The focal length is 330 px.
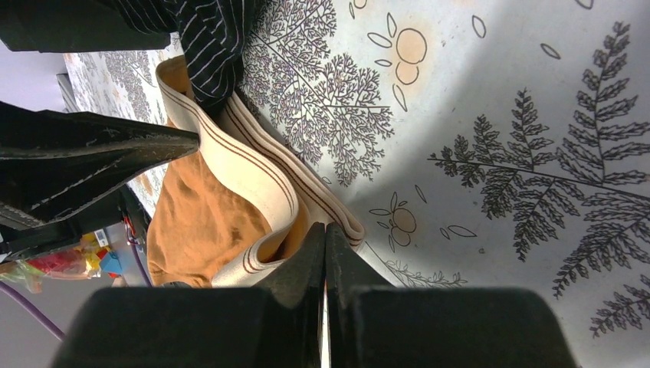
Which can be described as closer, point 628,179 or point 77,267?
point 628,179

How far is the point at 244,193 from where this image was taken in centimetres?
17.3

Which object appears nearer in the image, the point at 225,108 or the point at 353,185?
the point at 353,185

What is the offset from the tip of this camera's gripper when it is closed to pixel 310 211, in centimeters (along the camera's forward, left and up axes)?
(0.5, 0.7, 0.7)

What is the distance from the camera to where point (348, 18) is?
113 mm

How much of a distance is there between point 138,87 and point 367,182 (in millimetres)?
260

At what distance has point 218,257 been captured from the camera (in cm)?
22.6

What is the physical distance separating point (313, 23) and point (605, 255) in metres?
0.117

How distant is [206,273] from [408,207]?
0.626 feet

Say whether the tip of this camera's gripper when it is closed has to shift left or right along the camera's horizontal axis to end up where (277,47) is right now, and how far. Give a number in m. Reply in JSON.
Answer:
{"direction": "left", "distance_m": 0.021}

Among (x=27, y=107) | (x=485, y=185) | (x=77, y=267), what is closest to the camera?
(x=485, y=185)

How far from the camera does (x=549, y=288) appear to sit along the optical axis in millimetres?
94

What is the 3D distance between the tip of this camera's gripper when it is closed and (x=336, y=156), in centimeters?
3.4

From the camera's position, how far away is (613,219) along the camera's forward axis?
7.8cm

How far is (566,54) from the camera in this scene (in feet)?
0.243

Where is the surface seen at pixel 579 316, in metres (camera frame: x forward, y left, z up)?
(0.090, -0.069, -0.035)

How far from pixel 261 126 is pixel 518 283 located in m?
0.132

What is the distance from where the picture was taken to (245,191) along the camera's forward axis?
17.2 centimetres

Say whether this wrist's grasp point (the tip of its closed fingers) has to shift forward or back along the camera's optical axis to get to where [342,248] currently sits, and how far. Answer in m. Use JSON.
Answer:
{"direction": "back", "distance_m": 0.041}

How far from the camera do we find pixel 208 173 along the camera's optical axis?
0.207 meters

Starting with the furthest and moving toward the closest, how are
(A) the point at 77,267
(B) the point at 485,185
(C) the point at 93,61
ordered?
(A) the point at 77,267 > (C) the point at 93,61 > (B) the point at 485,185

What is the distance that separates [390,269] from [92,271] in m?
1.050

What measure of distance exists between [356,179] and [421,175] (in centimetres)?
3.1

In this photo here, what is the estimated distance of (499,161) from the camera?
9.2 cm

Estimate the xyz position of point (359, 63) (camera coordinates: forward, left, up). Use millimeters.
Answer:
(115, -11, 43)

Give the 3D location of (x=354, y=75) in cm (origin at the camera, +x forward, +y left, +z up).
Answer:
(11.9, -0.9, 4.0)

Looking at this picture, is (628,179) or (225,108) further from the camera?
(225,108)
